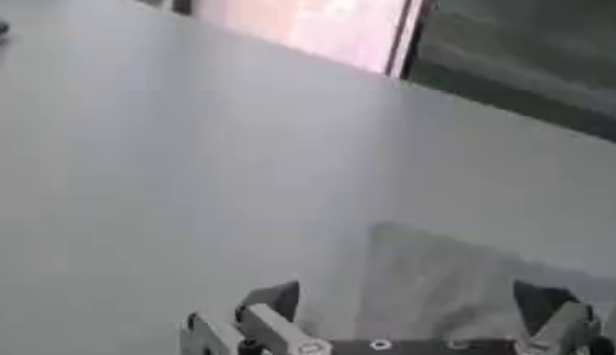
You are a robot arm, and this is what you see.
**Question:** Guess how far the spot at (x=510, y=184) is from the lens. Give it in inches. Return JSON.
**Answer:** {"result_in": 16.2}

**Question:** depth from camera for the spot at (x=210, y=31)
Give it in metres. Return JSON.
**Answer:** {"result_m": 0.583}

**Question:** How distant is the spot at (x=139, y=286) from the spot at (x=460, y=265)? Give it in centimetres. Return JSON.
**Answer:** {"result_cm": 16.9}

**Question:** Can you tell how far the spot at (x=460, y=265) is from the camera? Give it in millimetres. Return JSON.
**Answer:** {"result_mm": 298}

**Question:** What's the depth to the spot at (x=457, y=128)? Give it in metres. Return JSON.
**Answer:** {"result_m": 0.496}

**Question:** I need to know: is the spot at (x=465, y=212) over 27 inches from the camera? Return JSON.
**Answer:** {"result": false}

